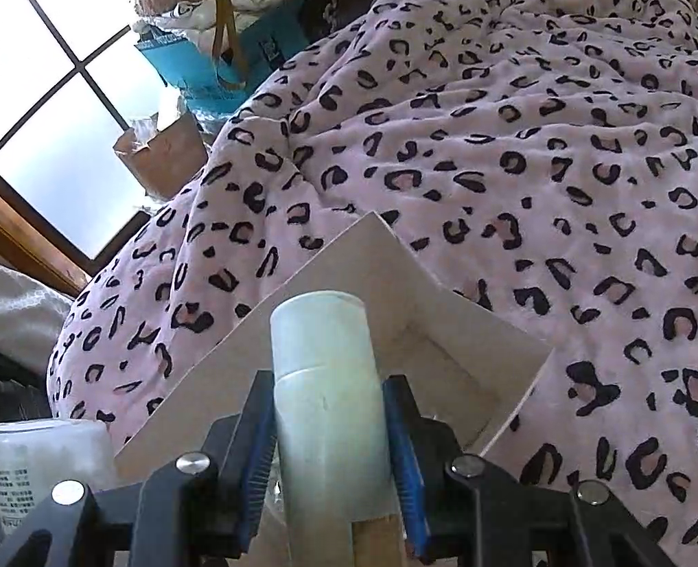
real distance point (x=39, y=107) to point (x=345, y=432) = 135.8 cm
point (x=313, y=73) depth (from camera) = 59.6 cm
measured distance point (x=307, y=205) to point (x=128, y=416) = 28.7 cm
point (x=307, y=205) camera range = 43.3 cm
how much farther point (x=39, y=107) is than point (x=345, y=432) = 83.0 cm
